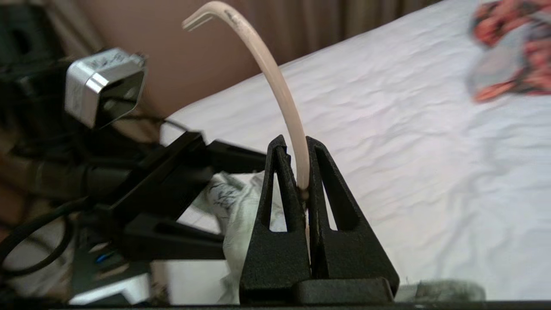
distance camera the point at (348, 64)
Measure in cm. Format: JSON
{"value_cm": 83.7}
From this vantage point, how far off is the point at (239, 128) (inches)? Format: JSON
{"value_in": 30.9}
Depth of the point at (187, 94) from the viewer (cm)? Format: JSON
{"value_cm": 165.0}
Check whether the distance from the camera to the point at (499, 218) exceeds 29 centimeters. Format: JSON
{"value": true}
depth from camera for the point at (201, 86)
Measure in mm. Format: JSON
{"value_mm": 1639}
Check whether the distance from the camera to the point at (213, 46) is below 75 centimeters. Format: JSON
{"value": false}
